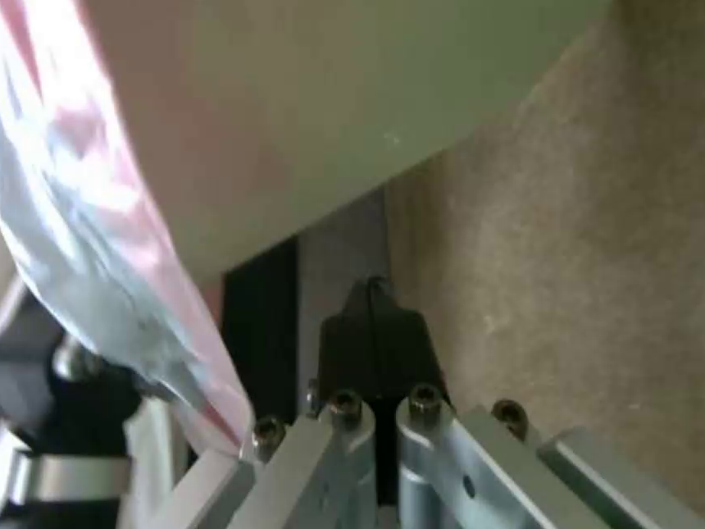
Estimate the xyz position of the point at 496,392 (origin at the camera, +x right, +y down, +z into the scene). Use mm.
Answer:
(172, 115, 483)

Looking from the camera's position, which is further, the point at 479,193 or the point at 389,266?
the point at 389,266

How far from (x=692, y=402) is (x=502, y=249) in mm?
212

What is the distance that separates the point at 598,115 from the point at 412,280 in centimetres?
31.1

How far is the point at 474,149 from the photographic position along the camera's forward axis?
55.1 cm

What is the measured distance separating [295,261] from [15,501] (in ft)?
1.43

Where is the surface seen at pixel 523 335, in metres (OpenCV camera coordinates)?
(0.192, 0.060, 0.454)

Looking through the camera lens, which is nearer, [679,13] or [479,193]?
[679,13]

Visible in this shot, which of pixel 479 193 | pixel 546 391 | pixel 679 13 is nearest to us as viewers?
pixel 679 13

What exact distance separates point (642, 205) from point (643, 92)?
0.08 meters

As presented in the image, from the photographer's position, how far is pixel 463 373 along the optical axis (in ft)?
1.74

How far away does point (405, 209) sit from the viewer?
26.72 inches

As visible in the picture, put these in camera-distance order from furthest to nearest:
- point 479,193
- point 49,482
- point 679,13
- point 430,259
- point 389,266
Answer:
point 389,266 > point 430,259 > point 479,193 > point 679,13 > point 49,482

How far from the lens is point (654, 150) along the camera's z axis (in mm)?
358

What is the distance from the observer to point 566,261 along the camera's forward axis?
1.371 feet

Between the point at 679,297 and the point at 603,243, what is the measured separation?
71mm

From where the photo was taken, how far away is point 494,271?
0.50 m

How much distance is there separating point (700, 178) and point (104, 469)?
1.423ft

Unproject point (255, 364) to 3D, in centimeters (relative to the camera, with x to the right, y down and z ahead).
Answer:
(-12.0, 9.2, 48.9)

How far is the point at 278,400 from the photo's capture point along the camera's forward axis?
19.71 inches

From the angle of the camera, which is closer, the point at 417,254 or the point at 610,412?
the point at 610,412

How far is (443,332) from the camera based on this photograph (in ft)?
1.87

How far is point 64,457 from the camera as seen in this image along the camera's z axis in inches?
6.09
